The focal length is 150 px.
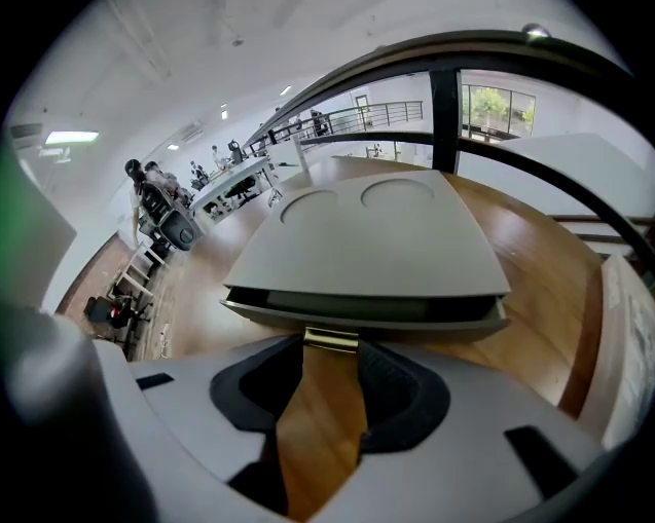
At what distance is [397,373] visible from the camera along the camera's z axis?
7.3 cm

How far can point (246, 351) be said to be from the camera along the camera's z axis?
81mm

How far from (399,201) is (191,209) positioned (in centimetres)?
157.4

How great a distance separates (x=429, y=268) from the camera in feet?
0.30

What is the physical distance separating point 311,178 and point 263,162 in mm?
1124

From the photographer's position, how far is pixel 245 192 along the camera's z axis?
2497mm

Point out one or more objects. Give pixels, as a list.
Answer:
- small brass tab handle [332, 340]

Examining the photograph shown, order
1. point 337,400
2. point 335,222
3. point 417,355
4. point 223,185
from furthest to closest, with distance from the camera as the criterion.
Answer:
point 223,185 → point 335,222 → point 337,400 → point 417,355

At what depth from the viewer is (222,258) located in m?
0.29

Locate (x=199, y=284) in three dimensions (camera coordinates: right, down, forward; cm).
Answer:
(-25.6, 4.6, 25.9)

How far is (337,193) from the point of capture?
191 millimetres

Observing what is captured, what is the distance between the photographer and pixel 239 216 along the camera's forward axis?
1.341 feet

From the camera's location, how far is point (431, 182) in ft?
0.50

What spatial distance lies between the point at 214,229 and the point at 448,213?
0.56 m

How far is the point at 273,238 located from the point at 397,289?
13.8 centimetres

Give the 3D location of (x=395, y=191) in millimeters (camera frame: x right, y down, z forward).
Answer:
(78, -80, 160)

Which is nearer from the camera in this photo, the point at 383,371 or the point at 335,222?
the point at 383,371

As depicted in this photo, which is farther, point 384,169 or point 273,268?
point 384,169
